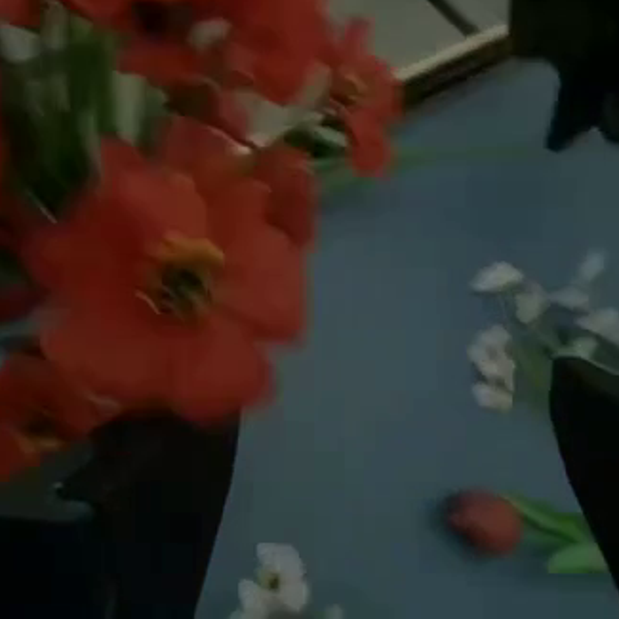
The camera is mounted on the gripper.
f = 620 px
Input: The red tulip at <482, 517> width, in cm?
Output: Approximately 4.4 cm.
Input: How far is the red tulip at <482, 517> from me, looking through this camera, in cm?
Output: Approximately 36.2 cm.
